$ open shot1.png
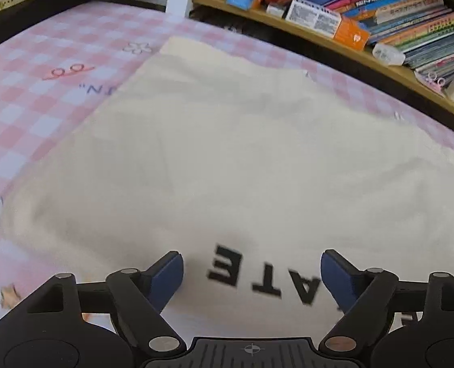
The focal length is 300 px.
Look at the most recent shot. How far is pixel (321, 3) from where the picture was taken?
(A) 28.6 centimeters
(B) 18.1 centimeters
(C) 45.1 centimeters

(C) 45.1 centimeters

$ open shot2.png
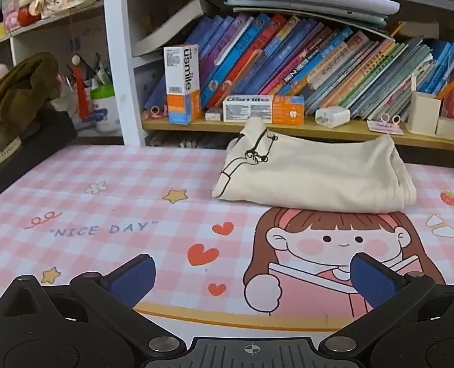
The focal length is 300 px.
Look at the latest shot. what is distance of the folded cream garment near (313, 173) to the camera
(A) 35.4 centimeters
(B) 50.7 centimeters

(A) 35.4 centimeters

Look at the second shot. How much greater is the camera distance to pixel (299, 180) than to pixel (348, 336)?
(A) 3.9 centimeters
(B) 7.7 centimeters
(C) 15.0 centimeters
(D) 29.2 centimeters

(D) 29.2 centimeters

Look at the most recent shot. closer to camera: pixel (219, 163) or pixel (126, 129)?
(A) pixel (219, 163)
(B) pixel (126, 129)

(A) pixel (219, 163)

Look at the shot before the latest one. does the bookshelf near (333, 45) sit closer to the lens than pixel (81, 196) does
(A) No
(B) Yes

(A) No

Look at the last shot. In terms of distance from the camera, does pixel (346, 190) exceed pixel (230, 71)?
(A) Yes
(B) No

(B) No

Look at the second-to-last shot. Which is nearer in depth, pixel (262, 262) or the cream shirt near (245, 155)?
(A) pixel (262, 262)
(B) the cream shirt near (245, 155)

(A) pixel (262, 262)

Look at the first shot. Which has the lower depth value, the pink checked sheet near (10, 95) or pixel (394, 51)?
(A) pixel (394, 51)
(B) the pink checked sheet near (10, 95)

(B) the pink checked sheet near (10, 95)

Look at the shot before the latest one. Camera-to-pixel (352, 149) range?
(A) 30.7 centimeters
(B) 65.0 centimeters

(A) 30.7 centimeters

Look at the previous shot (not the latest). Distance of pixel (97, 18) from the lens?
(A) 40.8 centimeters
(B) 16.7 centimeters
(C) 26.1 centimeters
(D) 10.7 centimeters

(A) 40.8 centimeters

